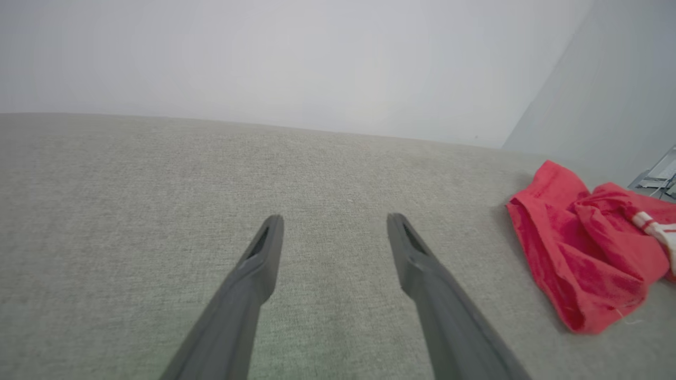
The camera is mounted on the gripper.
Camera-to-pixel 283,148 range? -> ~28.4 centimeters
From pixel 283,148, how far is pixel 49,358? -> ~22.3 centimeters
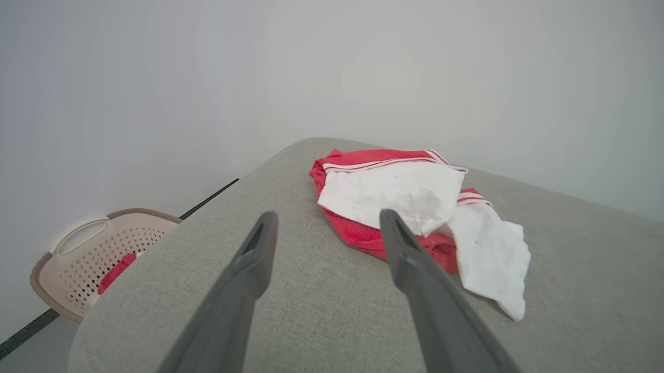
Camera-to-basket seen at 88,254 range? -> ~57.9 centimeters
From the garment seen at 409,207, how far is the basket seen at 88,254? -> ~73.4 centimeters
